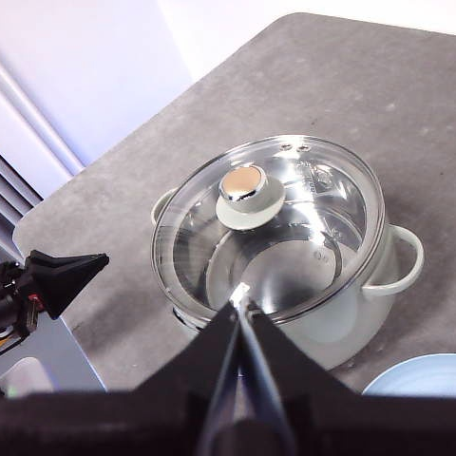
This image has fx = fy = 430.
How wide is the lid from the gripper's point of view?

Somewhere near 228 millimetres.

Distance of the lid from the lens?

About 385 millimetres.

